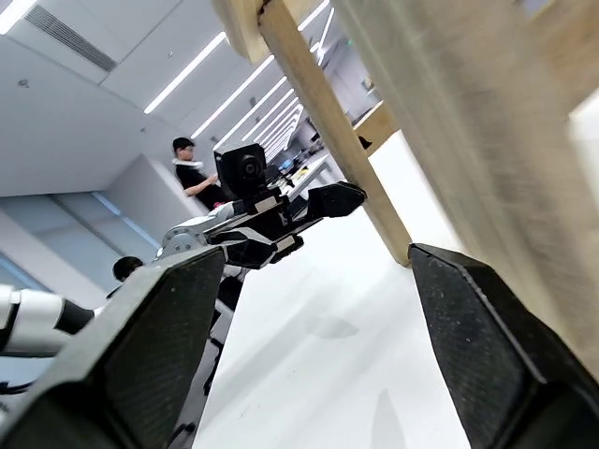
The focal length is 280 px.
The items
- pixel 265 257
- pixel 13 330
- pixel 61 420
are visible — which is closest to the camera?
pixel 61 420

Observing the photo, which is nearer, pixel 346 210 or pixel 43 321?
pixel 346 210

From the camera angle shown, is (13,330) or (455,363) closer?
(455,363)

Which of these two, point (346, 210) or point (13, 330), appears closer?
point (346, 210)

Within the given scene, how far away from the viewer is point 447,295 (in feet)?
0.241

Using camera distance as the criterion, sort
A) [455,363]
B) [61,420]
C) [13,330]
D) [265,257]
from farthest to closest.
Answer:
1. [13,330]
2. [265,257]
3. [455,363]
4. [61,420]

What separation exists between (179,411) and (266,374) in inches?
10.46

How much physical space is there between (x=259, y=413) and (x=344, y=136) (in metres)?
0.260

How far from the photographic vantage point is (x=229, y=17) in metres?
0.164

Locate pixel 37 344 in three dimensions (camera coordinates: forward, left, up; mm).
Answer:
(326, 316, -124)

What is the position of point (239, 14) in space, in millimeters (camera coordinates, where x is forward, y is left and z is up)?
(161, 40, 127)

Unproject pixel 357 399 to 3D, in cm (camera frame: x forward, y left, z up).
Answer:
(19.6, -3.2, -11.2)

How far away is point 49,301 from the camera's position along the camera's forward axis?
0.347 metres

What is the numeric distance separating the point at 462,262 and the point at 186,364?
0.247ft

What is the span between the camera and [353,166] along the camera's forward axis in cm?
23.1

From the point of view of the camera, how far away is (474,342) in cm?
6.3

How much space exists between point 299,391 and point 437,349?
201 mm

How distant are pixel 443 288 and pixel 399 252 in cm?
19.4

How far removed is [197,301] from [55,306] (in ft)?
1.299

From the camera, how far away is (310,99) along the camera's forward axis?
0.208 meters

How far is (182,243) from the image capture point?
0.319 metres

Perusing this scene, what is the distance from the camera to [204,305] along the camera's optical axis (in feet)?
0.274

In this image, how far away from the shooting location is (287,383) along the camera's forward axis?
0.270 meters
